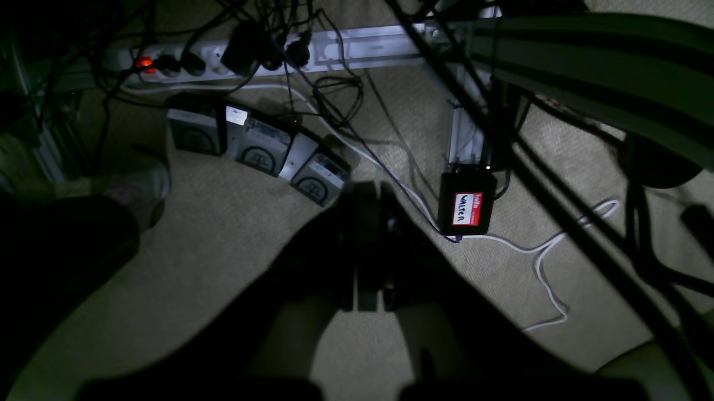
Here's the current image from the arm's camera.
how wide would u say the black labelled box is Approx. 103 mm.
What distance separates the power strip from the camera? Approx. 461 mm.
What depth would a depth sensor at the camera report for the black labelled box? Approx. 591 mm.
